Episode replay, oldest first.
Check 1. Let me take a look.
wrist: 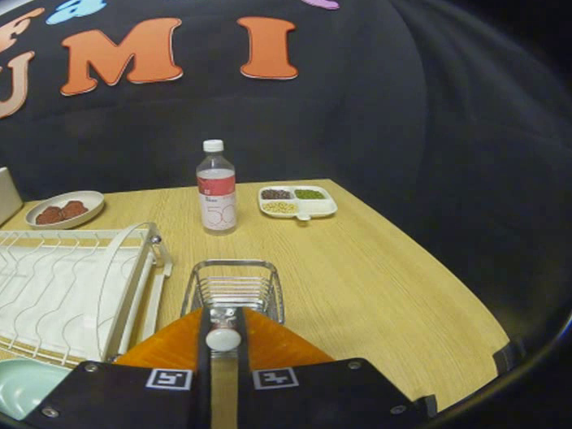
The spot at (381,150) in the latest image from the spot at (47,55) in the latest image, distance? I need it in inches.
roughly 39.2 in
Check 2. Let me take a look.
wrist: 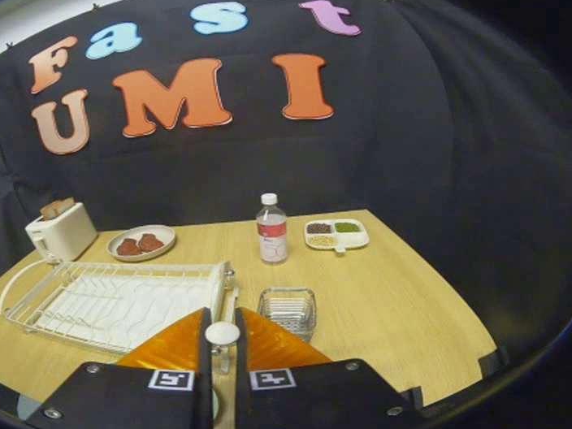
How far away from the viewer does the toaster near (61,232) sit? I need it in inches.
roughly 20.0 in
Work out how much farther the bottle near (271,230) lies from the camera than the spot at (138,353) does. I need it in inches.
roughly 17.7 in
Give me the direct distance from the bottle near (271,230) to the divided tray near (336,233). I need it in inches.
roughly 8.1 in
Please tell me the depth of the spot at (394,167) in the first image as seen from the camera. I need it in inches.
roughly 31.3 in
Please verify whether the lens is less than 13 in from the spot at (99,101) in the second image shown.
no
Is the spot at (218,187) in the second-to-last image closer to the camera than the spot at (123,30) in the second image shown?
yes
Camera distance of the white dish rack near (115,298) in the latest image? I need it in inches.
roughly 17.0 in
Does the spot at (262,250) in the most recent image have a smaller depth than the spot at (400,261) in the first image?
no
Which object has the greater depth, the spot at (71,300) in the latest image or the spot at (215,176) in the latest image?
the spot at (215,176) in the latest image
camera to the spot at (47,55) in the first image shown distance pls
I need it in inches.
roughly 13.8 in
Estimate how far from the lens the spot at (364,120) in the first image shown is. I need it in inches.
roughly 27.5 in
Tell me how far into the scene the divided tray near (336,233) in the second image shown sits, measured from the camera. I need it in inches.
roughly 26.2 in
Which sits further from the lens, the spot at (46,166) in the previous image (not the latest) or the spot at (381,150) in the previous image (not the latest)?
the spot at (381,150) in the previous image (not the latest)
